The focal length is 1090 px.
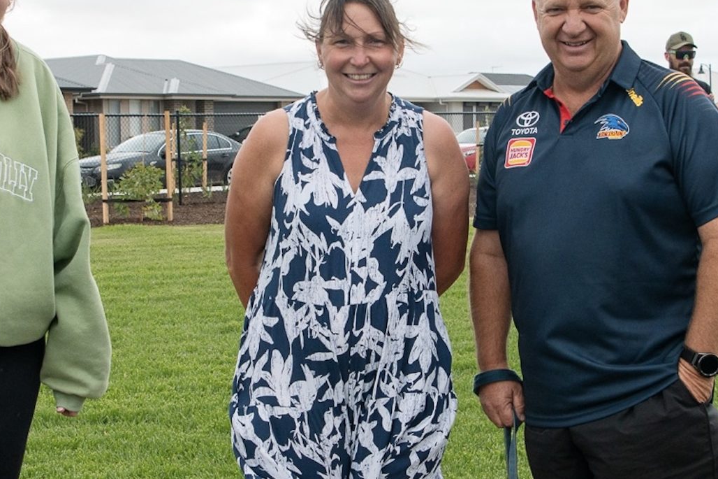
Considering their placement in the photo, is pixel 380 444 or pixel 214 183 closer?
pixel 380 444

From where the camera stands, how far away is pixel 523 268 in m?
3.14

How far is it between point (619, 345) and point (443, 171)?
29.9 inches

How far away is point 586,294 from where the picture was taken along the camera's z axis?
3.01 meters

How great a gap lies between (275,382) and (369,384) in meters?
0.29

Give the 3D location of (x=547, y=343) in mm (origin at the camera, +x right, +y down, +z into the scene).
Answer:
(530, 294, 3099)

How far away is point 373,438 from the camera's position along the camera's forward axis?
3288 millimetres

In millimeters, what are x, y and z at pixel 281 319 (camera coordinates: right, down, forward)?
(-232, 239, 3255)

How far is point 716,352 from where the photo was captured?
293cm

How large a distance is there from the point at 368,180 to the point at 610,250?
735mm

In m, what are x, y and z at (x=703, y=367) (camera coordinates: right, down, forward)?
(0.91, 0.34, 2.93)

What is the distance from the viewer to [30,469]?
5617 millimetres

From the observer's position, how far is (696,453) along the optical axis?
2979mm

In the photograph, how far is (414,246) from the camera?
327cm

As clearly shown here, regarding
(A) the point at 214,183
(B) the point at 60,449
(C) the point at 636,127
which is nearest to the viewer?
(C) the point at 636,127

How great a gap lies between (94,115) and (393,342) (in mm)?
17779

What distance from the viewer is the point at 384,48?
3.26 metres

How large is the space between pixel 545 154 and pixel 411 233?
45 cm

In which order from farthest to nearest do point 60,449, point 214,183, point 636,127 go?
point 214,183, point 60,449, point 636,127

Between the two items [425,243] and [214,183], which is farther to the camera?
[214,183]

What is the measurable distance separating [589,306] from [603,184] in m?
0.33

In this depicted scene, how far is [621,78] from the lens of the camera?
120 inches

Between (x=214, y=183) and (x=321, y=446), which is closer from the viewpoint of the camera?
(x=321, y=446)
